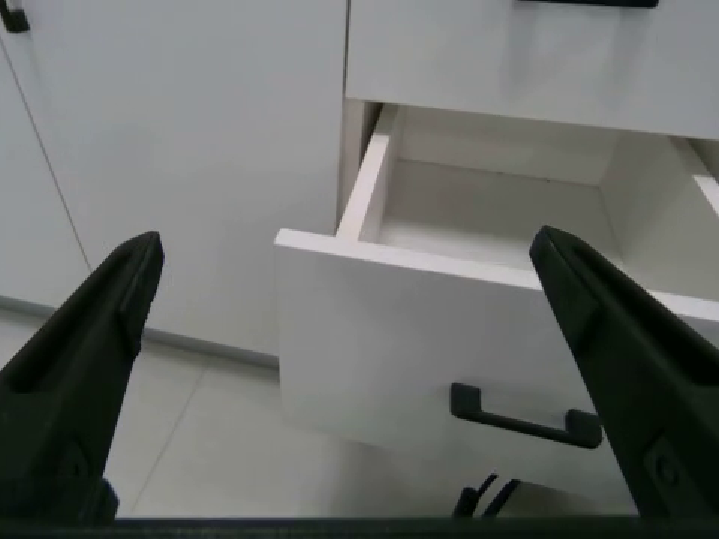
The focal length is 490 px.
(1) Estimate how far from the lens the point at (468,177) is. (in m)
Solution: 0.675 meters
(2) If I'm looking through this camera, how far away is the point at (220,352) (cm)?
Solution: 83.6 centimeters
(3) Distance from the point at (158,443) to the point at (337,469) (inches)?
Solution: 11.1 inches
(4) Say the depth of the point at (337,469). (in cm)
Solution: 72.3 centimeters
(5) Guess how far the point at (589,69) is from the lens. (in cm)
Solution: 42.3 centimeters
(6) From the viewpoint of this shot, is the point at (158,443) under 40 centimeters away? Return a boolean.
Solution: False
